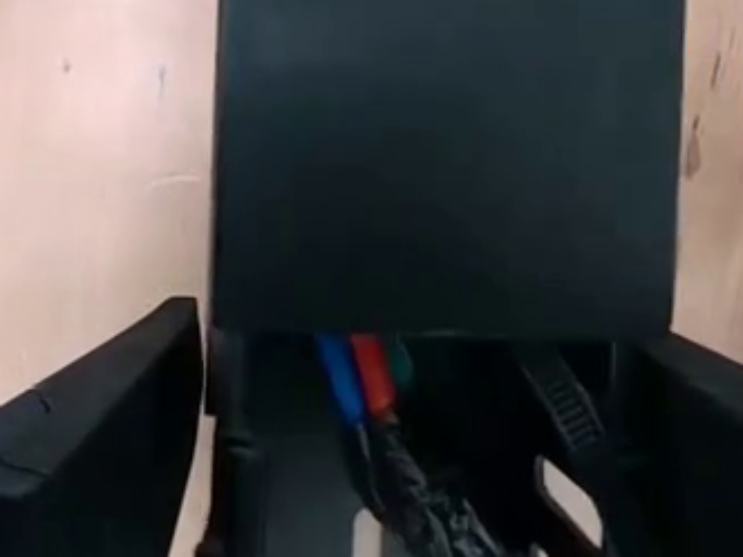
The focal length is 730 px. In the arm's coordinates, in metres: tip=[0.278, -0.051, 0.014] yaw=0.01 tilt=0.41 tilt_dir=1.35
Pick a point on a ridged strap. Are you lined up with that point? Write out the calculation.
Ridged strap: at (565, 408)
Spot straight below the gripper: (401, 341)
Gap right in the picture ≈ 0.016 m
Gap up in the picture ≈ -0.005 m
Picture right, in the arm's axes = (cos(yaw), sin(yaw)) = (cos(0.01), sin(0.01)) = (1.000, 0.010)
Picture up, in the arm's axes = (-sin(yaw), cos(yaw)) = (-0.010, 1.000)
Move = gap right × picture right + gap up × picture up = 0.016 × (1.000, 0.010) + (-0.005) × (-0.010, 1.000) = (0.016, -0.005) m
Target = tip + move = (0.278, -0.051) + (0.016, -0.005) = (0.294, -0.056) m
Length of the move = √(0.016² + (-0.005)²) = 0.017 m
Lined up (within 0.02 m)? 0.017 < 0.02, so yes
